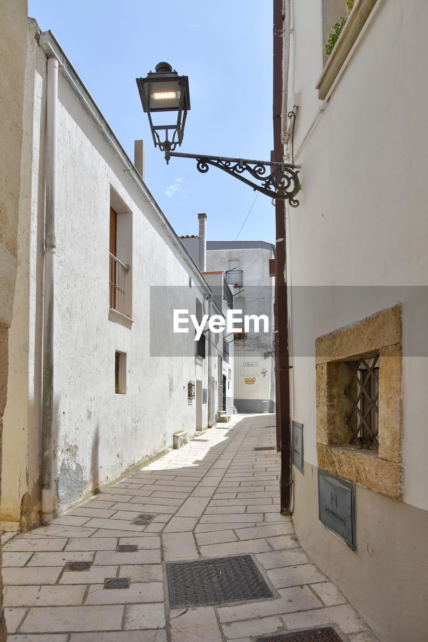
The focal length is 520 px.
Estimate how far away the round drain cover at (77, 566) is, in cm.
393.8
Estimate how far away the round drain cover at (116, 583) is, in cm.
361.7
